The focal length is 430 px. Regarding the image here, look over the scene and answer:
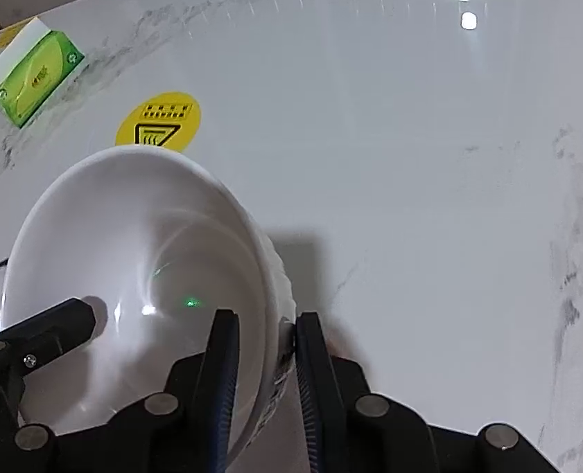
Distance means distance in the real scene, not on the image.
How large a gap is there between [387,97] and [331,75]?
0.195 ft

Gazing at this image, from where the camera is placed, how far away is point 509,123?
1.001ft

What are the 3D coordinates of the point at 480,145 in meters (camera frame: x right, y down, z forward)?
(0.148, -0.068, 0.304)

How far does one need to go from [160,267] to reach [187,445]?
10.7 centimetres

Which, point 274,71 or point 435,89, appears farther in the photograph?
point 274,71

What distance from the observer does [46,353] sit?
0.126 meters

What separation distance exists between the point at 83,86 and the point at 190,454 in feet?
1.711

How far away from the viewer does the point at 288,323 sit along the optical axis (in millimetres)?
113

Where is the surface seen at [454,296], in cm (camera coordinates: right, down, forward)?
(10.7, 4.0, 26.4)

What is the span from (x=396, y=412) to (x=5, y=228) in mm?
466

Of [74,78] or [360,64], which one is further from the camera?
[74,78]

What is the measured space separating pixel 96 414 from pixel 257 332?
0.078 m

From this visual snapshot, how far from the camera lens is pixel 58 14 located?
0.607m

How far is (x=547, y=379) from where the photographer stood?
8.84 inches

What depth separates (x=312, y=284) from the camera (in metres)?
0.291

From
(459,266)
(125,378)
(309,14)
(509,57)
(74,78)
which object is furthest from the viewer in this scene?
(74,78)

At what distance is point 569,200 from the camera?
0.267m

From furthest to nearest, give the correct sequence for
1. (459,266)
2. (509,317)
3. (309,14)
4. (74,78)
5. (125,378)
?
(74,78)
(309,14)
(459,266)
(509,317)
(125,378)

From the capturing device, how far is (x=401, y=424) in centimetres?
7.3

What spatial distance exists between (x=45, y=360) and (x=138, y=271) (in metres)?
0.057

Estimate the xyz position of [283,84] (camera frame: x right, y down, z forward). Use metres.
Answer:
(-0.007, -0.141, 0.379)

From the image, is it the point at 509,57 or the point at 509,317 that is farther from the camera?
the point at 509,57

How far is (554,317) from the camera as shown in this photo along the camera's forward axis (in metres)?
0.239
